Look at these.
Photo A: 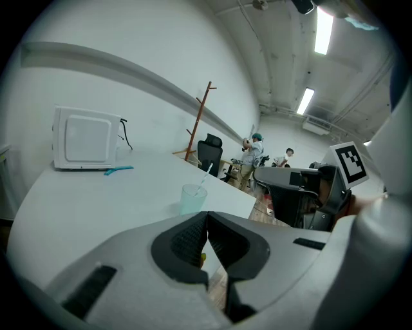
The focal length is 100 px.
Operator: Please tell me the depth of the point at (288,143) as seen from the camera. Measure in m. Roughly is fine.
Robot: 3.2 metres
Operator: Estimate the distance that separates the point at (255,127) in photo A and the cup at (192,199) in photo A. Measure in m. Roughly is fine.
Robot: 4.1 metres
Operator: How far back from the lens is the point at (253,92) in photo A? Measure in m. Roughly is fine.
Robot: 2.3 metres
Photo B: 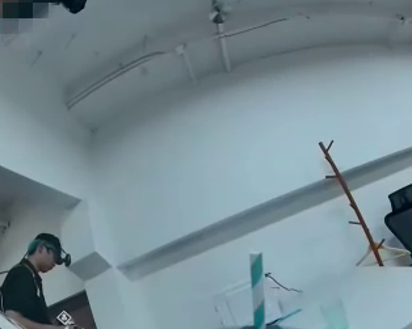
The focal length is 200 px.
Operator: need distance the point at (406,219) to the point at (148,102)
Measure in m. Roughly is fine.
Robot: 2.7 metres
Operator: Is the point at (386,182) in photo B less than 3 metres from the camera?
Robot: yes
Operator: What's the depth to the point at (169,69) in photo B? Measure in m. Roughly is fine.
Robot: 2.1 metres
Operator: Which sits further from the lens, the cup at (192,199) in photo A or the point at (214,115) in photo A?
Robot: the point at (214,115) in photo A
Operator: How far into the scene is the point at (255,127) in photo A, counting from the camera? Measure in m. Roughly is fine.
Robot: 3.5 metres
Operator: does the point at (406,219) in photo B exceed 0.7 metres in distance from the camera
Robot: yes
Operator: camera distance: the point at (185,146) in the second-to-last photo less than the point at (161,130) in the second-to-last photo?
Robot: no
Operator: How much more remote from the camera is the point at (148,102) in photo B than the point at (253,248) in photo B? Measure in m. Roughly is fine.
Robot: 0.9 metres
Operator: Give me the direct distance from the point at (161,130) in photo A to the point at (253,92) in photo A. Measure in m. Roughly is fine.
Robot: 2.9 metres
